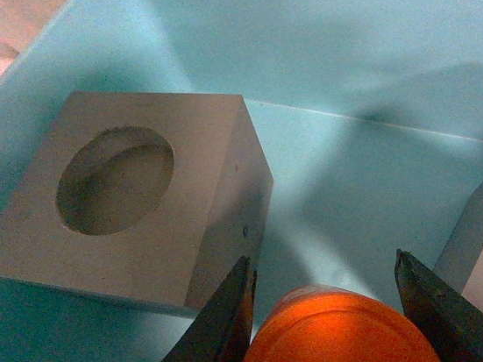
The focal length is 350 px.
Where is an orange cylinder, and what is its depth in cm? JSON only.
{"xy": [342, 342], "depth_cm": 6.9}
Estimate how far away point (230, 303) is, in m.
0.08
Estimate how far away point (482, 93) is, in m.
0.19
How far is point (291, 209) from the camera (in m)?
0.22
